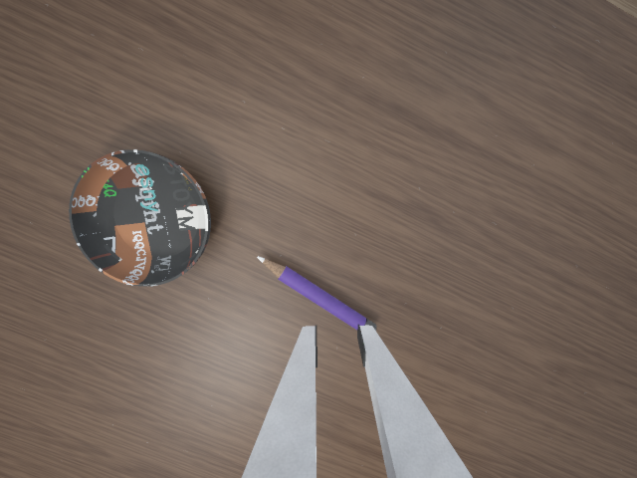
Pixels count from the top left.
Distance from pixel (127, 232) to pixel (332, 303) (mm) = 195
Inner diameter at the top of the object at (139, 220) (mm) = 106
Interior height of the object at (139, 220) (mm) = 28
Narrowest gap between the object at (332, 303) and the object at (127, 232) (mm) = 44
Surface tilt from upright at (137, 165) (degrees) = 44
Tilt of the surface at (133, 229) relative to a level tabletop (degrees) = 0
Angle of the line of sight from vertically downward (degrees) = 10
